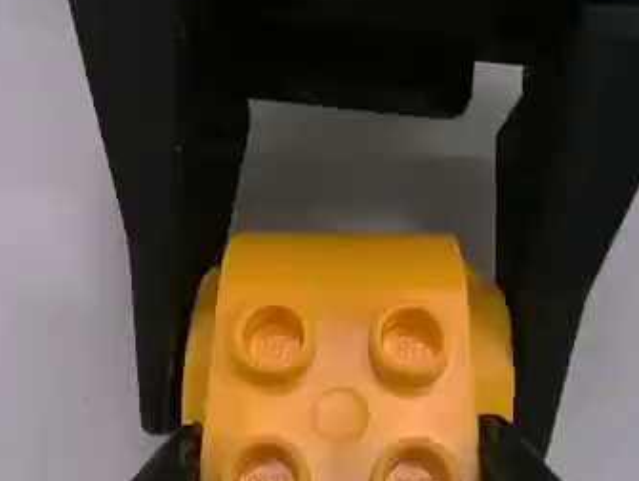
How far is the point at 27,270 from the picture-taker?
0.17 metres

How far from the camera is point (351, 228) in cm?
17.6

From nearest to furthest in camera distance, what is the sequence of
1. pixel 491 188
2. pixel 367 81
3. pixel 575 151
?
1. pixel 575 151
2. pixel 367 81
3. pixel 491 188

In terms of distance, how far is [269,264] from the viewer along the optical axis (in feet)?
0.32

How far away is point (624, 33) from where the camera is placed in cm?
9.9

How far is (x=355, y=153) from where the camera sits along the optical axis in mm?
188

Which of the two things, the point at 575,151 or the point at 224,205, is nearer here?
the point at 575,151

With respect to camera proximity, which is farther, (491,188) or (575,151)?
(491,188)

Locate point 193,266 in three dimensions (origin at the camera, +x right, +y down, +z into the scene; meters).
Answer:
(-0.021, 0.004, 0.127)

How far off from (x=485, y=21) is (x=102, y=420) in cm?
10.4

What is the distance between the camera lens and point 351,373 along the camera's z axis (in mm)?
90

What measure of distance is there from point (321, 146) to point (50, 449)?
0.305 ft

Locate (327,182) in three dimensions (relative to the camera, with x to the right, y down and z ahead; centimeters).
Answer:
(0.2, -1.5, 18.3)

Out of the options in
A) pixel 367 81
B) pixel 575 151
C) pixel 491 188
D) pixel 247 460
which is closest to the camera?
pixel 247 460

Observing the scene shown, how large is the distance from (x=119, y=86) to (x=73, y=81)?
0.10 meters

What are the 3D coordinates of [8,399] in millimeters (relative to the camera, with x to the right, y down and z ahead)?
(-62, 32, 152)

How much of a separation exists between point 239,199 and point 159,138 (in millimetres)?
65

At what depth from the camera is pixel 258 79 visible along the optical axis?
0.481 ft

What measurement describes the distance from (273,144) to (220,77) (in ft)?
0.19

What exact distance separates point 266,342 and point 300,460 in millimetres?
15

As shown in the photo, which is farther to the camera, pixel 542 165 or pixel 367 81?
pixel 367 81

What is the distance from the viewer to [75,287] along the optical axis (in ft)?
0.55

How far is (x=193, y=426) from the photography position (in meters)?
0.09
